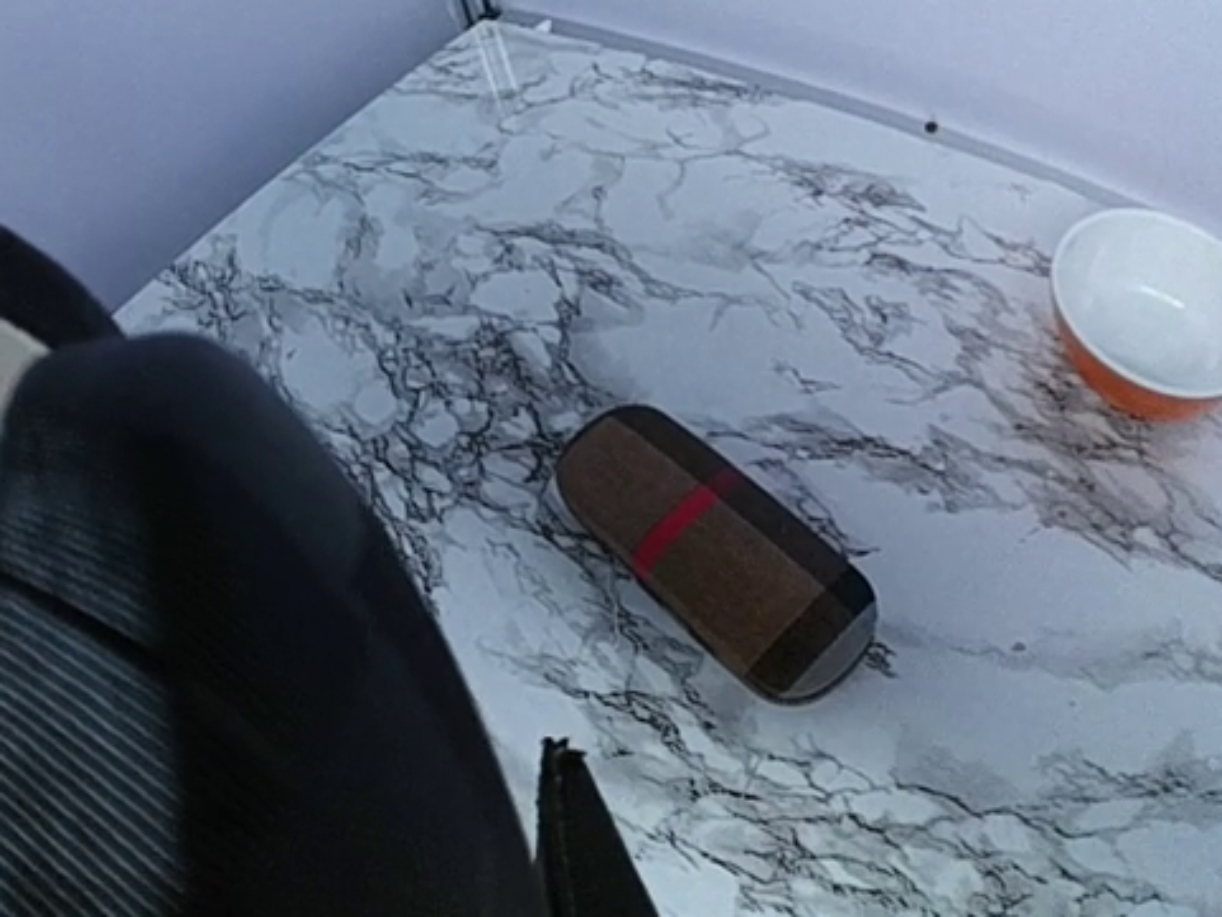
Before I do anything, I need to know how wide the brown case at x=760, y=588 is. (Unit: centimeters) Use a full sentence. Width-wise, the brown case at x=760, y=588 comes in at 6.0 cm.
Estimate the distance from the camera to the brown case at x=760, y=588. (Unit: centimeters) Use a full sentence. The range from the camera to the brown case at x=760, y=588 is 31.4 cm.
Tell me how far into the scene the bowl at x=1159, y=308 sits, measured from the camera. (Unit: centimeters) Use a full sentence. The photo places the bowl at x=1159, y=308 at a depth of 34.7 cm.
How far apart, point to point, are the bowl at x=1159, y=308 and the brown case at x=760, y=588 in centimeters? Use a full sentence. The distance of the bowl at x=1159, y=308 from the brown case at x=760, y=588 is about 26.0 cm.
